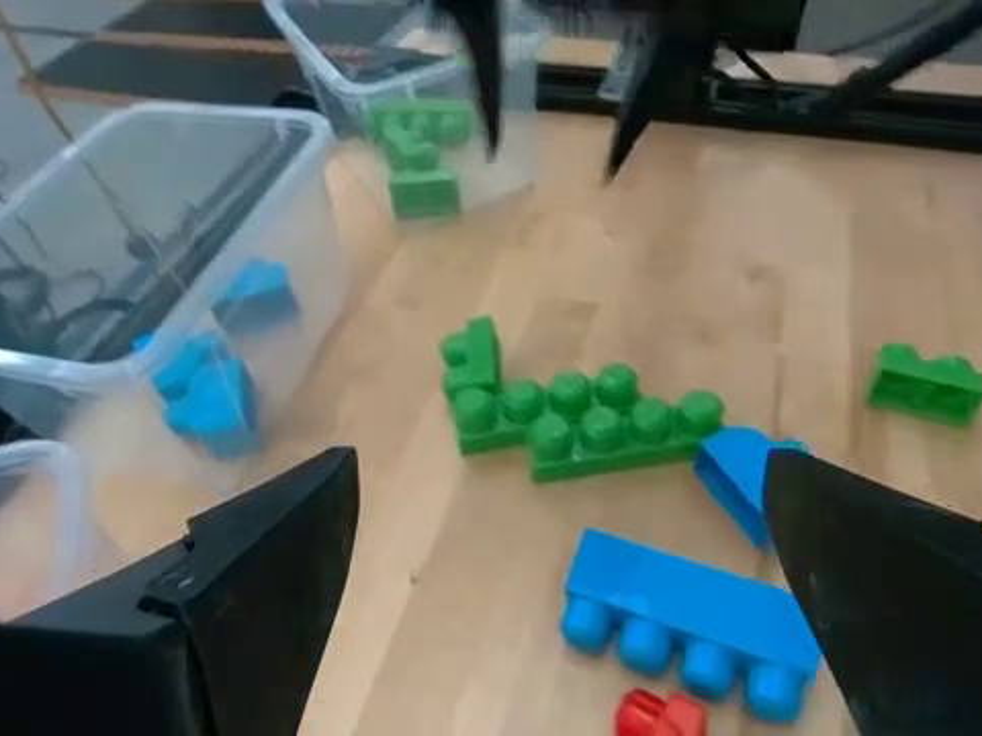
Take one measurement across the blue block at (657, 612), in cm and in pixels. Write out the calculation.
True size ≈ 12.7 cm
Opposite edges: (567, 580), (816, 669)
Size in the image = √((816 - 567)² + (669 - 580)²) = 264 px
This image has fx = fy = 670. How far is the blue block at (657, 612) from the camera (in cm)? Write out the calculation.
Depth = focal length × true size / size in the image = 670 × 12.7 / 264 = 32.2 cm
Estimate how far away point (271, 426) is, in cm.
48.1
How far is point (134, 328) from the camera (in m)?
0.54
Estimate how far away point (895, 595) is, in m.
0.07
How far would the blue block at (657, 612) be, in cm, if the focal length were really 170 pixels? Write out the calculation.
Depth = focal length × true size / size in the image = 170 × 12.7 / 264 = 8.2 cm
